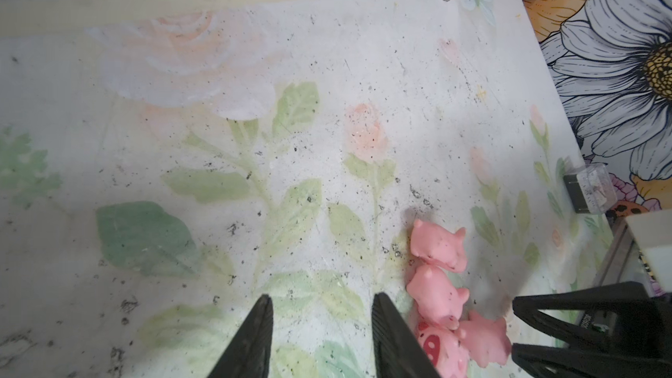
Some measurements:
Question: Tell me how far it is between the figurine located at [481, 333] and the pink pig located at [436, 245]. Reply in plain English.
Answer: ~3 inches

